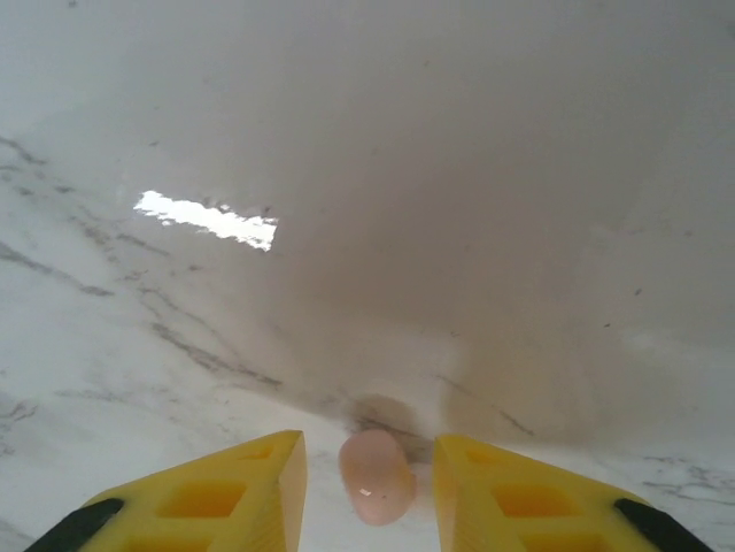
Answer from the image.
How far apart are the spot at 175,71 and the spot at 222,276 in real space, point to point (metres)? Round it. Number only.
0.04

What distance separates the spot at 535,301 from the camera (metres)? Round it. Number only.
0.08

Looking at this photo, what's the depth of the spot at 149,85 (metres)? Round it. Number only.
0.07

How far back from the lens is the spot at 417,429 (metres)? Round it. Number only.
0.10

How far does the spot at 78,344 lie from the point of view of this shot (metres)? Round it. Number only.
0.10

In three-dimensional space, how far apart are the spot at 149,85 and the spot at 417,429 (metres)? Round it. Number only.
0.08

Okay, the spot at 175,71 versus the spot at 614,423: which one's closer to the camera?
spot at 175,71

